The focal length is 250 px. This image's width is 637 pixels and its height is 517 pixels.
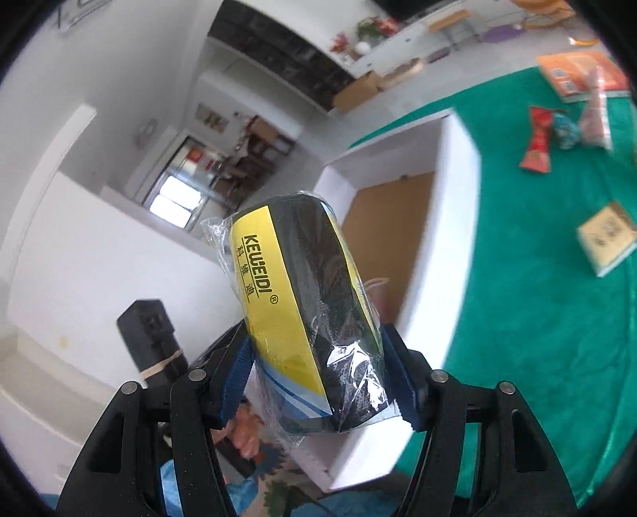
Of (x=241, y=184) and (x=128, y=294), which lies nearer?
(x=128, y=294)

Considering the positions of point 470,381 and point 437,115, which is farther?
point 437,115

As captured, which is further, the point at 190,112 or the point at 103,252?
the point at 190,112

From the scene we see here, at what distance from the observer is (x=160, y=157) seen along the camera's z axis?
4.151m

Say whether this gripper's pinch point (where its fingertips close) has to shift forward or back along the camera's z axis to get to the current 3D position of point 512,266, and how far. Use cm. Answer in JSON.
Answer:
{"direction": "forward", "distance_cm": 7.3}

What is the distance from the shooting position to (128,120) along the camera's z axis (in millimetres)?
2627

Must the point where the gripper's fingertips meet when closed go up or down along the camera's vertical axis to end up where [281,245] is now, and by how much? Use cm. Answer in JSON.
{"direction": "up", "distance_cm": 4.5}

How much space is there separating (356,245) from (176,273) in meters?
2.053

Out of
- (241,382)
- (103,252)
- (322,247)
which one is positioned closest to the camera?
(241,382)

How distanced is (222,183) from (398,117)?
158.51 inches

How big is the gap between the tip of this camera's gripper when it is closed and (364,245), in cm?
30.6

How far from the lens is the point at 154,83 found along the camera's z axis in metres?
2.447

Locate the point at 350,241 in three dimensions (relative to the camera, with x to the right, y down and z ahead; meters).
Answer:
(0.066, -0.041, 0.455)

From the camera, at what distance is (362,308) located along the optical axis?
0.341 ft

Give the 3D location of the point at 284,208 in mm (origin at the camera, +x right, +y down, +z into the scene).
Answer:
(-15, -27, 120)

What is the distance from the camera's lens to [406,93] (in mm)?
1749

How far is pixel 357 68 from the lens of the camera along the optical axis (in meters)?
2.203

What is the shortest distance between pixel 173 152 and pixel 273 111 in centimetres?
238.4

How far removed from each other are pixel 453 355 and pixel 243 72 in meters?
4.751

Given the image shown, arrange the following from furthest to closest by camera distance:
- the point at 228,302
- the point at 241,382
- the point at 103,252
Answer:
the point at 228,302
the point at 103,252
the point at 241,382

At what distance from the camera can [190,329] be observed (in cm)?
206.6

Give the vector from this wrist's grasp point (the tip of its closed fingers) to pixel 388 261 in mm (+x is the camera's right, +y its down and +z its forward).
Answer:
(108, -40, 226)

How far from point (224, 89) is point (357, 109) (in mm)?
2452

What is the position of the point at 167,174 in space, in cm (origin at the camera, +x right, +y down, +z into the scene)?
(-312.9, -188.6, 430.0)

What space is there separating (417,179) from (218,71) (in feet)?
14.730

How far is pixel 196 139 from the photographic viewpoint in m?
4.478

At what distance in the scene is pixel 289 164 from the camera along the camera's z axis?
3.599 meters
